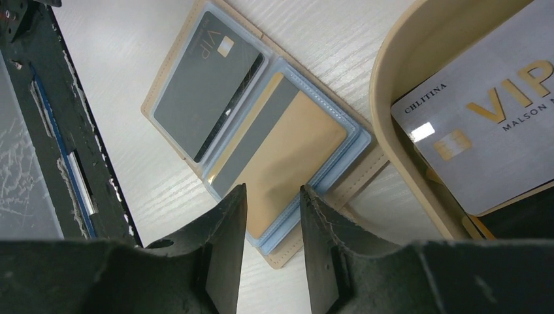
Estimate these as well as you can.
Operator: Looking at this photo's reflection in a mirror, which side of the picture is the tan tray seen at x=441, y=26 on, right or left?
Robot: left
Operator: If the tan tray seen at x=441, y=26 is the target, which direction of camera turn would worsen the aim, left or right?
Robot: left
